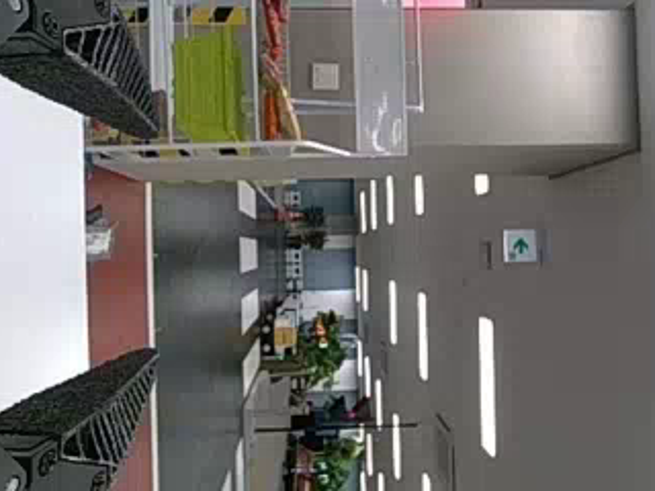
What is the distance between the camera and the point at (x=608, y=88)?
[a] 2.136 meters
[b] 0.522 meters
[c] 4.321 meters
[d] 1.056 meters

[a]

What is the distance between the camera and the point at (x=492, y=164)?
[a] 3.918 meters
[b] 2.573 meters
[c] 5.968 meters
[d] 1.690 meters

[b]

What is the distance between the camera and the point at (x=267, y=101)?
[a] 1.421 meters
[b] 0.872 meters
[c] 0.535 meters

[a]

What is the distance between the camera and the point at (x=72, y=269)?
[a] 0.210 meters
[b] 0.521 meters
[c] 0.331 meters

[b]

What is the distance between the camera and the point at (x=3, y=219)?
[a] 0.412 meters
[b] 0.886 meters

[a]

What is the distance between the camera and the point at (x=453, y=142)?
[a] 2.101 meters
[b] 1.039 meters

[a]

